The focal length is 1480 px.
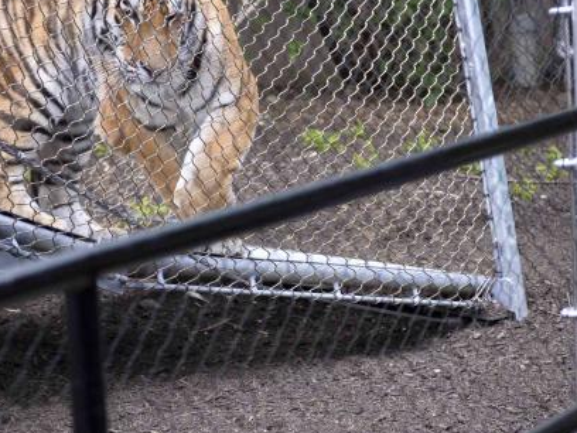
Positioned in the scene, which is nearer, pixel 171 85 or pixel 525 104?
pixel 171 85

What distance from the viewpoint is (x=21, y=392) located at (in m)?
5.04

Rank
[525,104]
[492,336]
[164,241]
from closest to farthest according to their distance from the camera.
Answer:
[164,241]
[492,336]
[525,104]

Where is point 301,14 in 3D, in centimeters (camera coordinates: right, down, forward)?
(7, -102, 756)

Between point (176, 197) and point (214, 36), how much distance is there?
2.53 ft

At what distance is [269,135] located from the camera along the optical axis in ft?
27.6

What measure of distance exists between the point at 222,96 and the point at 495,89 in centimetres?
262

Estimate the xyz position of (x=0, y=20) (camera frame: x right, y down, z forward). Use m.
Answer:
(-1.23, -0.84, 6.44)

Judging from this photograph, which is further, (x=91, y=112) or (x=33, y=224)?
(x=91, y=112)

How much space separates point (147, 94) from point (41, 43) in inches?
26.7

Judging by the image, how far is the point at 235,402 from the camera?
5064 millimetres

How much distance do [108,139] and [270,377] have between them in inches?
49.9

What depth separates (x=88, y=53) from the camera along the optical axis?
6.21m

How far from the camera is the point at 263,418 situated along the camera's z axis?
16.1ft

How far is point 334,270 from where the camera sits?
524cm

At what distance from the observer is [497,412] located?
4.98 meters

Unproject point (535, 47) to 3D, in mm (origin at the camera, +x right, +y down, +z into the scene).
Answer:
(1368, -937, 8173)

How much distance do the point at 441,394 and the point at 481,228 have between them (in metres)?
1.85

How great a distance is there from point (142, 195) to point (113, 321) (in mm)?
565

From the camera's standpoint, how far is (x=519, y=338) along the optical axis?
562cm

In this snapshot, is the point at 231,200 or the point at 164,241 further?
the point at 231,200

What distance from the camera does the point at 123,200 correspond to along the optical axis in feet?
17.2

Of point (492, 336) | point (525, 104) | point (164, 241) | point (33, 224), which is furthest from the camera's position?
point (525, 104)
